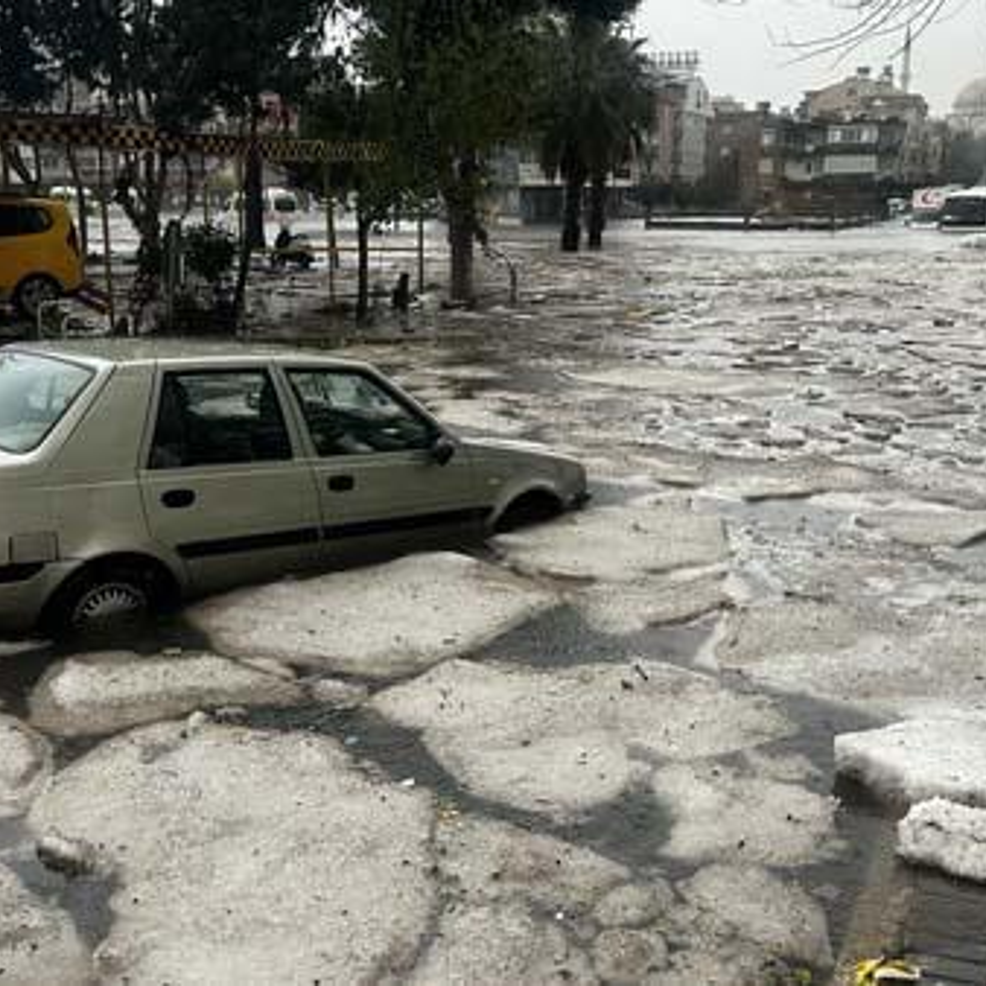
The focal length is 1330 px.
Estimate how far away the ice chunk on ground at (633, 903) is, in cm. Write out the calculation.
Edge pixels: (593, 916), (673, 892)
Actual span: about 24.5 cm
Span in the image = sqrt((673 - 593)^2 + (916 - 892)^2) = 84 px
Depth = focal length * actual span / span in the image = 1330 * 24.5 / 84 = 387.9 cm
